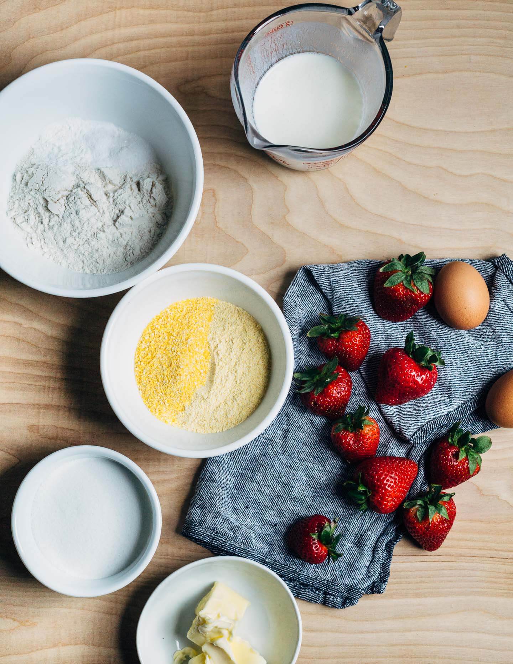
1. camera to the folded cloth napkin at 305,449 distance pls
roughly 57.1 centimeters
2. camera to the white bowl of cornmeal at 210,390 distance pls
roughly 54.6 centimeters
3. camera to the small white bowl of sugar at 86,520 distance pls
roughly 55.3 centimeters
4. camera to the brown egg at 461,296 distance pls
roughly 54.8 centimeters
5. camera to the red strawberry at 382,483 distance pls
roughly 54.8 centimeters
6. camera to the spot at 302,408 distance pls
roughly 57.0 centimeters
